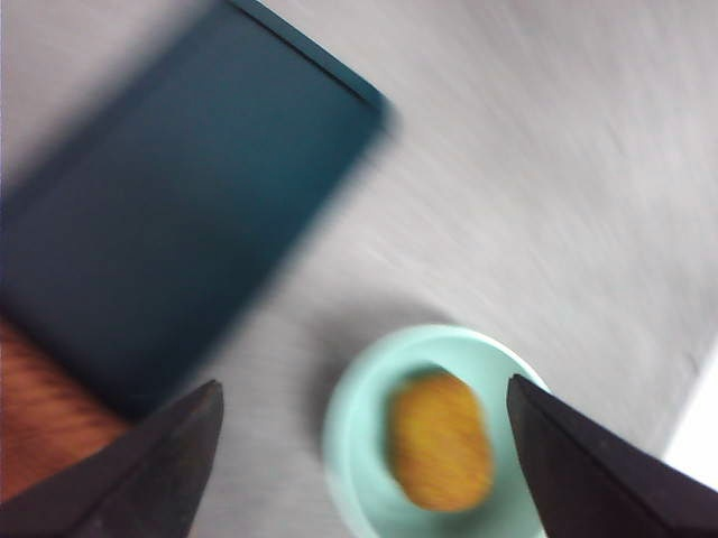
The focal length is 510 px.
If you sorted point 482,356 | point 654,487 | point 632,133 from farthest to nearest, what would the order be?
point 632,133 → point 482,356 → point 654,487

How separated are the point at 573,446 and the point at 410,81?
34.0cm

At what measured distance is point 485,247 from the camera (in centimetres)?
35.5

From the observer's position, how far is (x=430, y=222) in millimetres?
355

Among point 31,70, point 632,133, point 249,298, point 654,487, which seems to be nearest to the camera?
point 654,487

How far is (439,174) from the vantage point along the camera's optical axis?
1.199ft

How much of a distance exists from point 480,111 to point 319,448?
0.265 meters

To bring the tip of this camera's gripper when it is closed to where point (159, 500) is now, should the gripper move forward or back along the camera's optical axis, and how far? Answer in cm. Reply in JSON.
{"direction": "back", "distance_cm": 3.0}

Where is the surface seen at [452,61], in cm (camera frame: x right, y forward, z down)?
(6.5, 39.2, -16.0)

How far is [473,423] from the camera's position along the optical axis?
0.918 feet

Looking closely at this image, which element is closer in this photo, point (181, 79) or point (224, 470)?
point (224, 470)

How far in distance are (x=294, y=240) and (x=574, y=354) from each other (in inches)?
7.94

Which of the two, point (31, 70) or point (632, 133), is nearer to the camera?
point (31, 70)

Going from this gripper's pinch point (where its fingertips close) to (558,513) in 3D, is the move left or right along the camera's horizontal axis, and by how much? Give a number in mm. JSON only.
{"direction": "right", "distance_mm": 35}

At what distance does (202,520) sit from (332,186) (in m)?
0.218

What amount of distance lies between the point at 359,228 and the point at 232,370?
12.4 cm

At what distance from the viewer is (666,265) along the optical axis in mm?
368

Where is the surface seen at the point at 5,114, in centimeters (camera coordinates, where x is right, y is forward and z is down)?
(-23.9, 33.7, -10.2)

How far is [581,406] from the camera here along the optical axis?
13.12 inches

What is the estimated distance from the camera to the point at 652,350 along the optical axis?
0.349 meters

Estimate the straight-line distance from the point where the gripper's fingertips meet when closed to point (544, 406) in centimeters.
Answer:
4.0

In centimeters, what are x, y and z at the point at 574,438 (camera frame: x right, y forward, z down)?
(3.6, 9.0, 3.0)

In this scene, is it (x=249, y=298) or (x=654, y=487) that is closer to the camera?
(x=654, y=487)

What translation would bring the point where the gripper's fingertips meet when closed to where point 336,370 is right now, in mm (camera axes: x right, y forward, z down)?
(-21, 197, 34)

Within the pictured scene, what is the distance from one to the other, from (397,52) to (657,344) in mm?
281

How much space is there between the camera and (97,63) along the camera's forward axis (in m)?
0.354

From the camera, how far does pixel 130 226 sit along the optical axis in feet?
1.059
